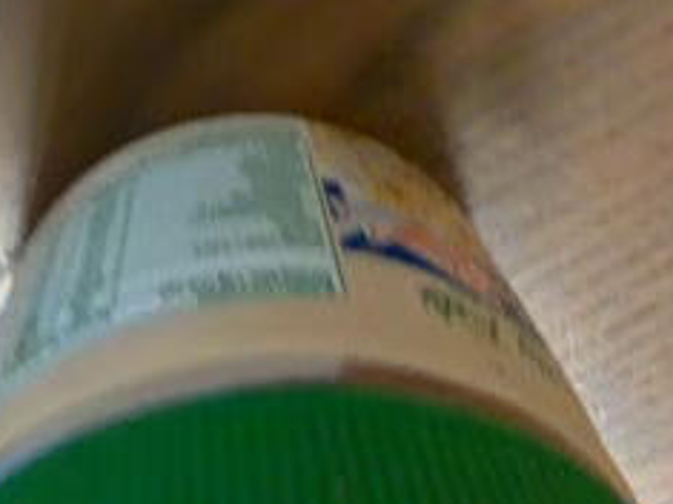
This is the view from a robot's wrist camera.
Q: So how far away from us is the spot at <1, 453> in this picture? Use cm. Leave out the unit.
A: 7.6
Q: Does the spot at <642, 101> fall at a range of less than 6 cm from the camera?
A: No
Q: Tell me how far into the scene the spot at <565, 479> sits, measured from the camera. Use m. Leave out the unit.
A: 0.075
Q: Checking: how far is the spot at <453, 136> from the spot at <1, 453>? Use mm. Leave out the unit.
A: 75
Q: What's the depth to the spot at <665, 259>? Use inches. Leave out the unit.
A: 5.6
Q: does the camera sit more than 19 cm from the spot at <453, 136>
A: No
